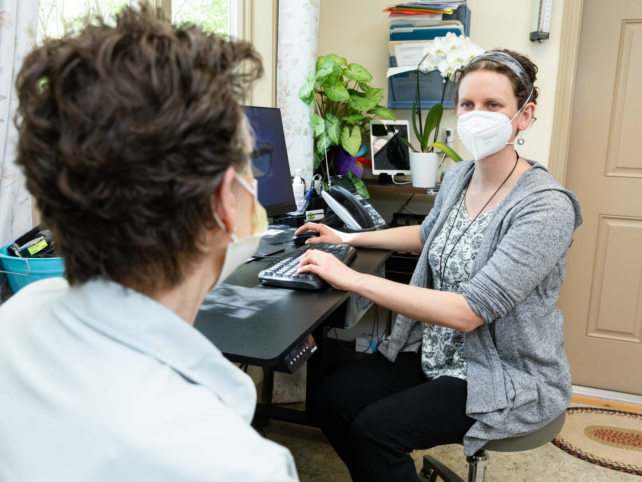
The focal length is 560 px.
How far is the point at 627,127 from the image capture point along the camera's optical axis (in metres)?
2.65

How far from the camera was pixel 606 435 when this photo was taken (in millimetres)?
2434

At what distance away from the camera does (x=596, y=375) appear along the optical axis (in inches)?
113

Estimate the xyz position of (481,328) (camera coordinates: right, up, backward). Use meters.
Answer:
(0.41, -0.22, -1.43)

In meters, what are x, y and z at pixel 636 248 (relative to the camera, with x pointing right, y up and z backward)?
(1.52, -0.04, -2.71)

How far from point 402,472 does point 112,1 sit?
1.65 m

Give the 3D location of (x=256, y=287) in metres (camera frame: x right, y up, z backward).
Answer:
(-0.16, -0.12, -1.42)

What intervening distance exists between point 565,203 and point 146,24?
1.13 meters

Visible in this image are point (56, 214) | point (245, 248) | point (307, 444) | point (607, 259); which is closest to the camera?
point (56, 214)

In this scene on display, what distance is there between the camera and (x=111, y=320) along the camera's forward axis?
535mm

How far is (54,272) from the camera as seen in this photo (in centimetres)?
129

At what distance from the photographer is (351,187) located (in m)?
2.44

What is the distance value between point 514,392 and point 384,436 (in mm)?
333

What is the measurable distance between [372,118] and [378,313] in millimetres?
1008

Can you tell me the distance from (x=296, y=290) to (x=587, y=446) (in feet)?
5.46

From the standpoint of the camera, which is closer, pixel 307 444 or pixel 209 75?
pixel 209 75

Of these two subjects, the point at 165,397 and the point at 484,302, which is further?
the point at 484,302

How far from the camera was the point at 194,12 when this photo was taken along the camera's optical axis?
7.42 feet

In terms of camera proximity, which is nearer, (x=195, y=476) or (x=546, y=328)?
(x=195, y=476)

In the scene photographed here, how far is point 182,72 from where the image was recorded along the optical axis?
0.54 metres

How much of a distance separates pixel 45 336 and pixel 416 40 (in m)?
2.41

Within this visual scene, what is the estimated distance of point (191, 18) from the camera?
7.34 ft

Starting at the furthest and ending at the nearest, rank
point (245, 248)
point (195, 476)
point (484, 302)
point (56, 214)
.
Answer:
point (484, 302)
point (245, 248)
point (56, 214)
point (195, 476)
